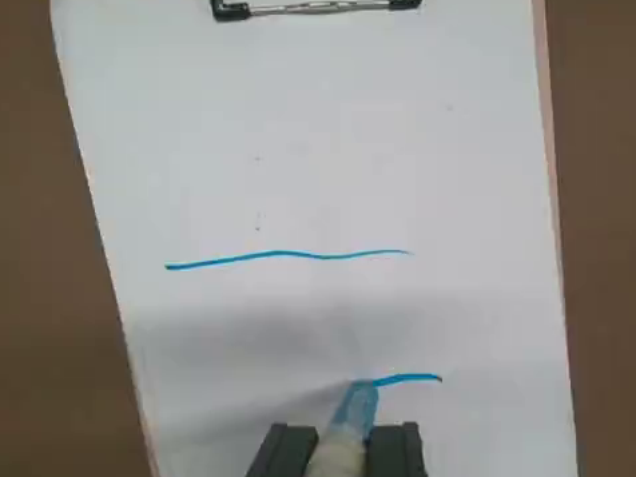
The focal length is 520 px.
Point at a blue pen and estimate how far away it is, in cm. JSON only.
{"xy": [336, 469], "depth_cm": 11.9}
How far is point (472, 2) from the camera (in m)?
0.25
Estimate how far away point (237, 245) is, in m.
0.24
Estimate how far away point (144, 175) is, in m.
0.23
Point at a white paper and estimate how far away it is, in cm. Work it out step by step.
Pixel: (334, 162)
Endpoints: (107, 257), (554, 223)
Size in the image = sqrt((554 - 107)**2 + (257 - 223)**2) = 448 px
Physical size ~ 21.9 cm
Distance from the camera = focal length * physical size / size in the image = 520 * 21.9 / 448 = 25.4 cm
